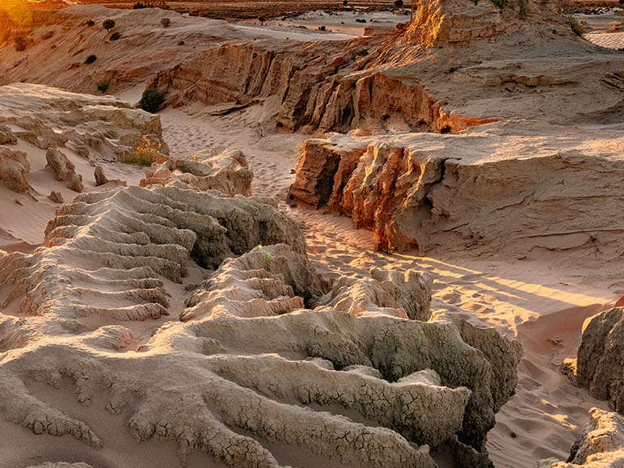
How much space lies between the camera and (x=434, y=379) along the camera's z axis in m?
3.52

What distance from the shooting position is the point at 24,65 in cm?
2520

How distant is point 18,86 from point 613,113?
13.1 metres

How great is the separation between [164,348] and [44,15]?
28395mm

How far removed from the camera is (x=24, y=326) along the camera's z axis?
11.0ft

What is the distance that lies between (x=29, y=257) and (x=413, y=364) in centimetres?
238

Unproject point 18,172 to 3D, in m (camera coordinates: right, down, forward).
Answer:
(-3.75, -0.77, 8.84)

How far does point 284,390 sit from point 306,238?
6572 millimetres

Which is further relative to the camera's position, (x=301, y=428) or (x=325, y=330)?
(x=325, y=330)

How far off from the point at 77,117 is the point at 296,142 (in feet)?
15.4

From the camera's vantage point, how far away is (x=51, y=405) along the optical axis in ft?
9.09

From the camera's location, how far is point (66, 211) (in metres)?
5.91

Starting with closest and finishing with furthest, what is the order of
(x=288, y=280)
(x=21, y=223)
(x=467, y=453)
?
(x=467, y=453)
(x=288, y=280)
(x=21, y=223)

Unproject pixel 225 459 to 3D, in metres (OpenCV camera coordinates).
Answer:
(-0.32, 0.80, 2.69)

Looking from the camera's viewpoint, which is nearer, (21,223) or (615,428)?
(615,428)

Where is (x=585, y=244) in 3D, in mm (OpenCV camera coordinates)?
(2701, 66, 8291)

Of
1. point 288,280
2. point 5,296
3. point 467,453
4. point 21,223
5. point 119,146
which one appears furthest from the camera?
point 119,146

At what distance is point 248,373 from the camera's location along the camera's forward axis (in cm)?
313

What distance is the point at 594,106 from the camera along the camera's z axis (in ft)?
37.5

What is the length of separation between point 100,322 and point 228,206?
2.70 metres

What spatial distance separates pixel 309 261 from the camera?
19.1ft

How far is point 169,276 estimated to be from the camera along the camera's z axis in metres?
4.84
